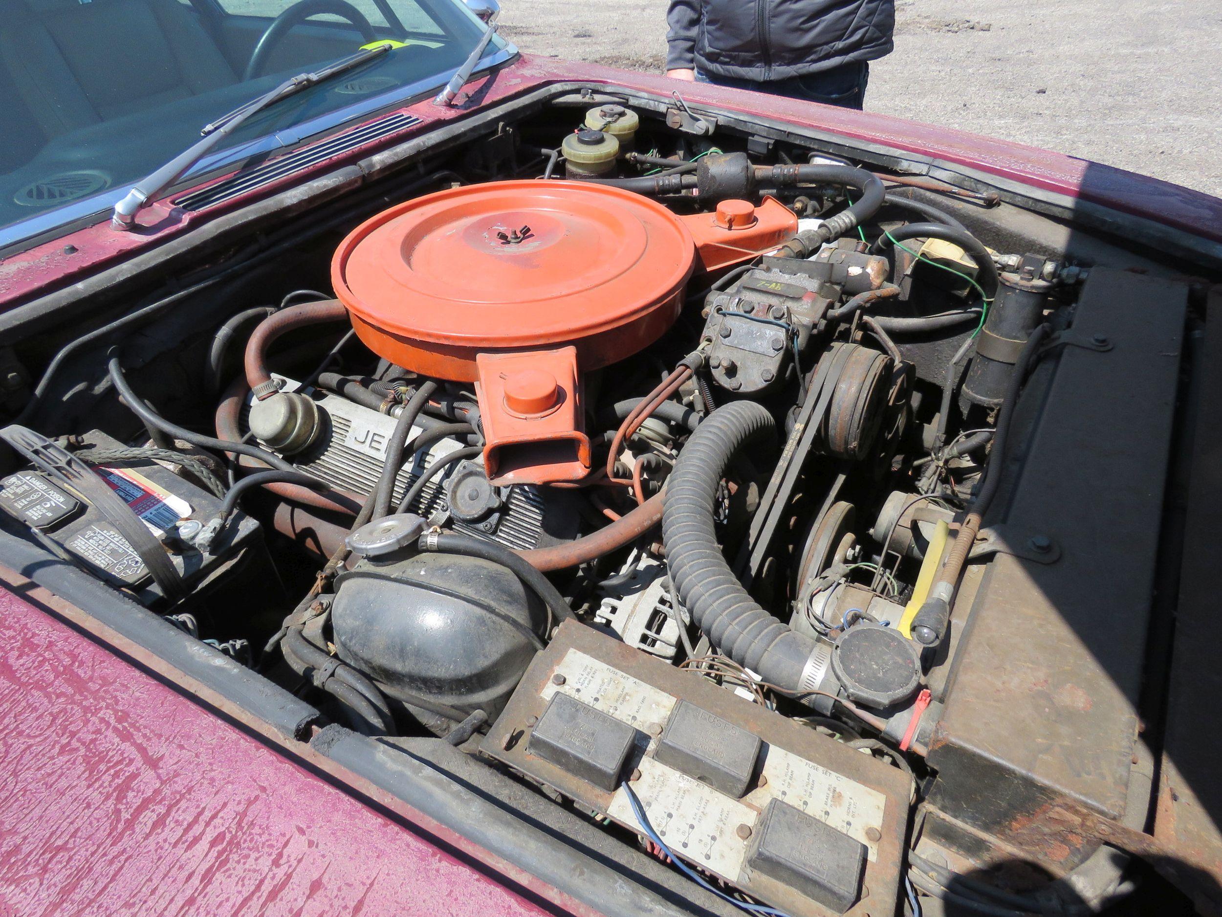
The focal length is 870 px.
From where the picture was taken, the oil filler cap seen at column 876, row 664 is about 69.8 cm away.
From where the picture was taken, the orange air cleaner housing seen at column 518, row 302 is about 96.9 cm away.
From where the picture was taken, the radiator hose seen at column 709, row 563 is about 80.7 cm away.
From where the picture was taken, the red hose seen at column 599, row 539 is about 92.5 cm away.
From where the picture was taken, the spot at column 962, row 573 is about 78.5 cm away.
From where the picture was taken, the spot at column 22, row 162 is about 111.2 cm away.
